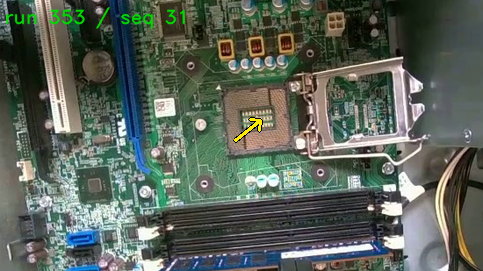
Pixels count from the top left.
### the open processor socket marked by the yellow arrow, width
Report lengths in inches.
1.6 in.

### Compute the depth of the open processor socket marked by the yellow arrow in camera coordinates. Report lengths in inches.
8.7 in.

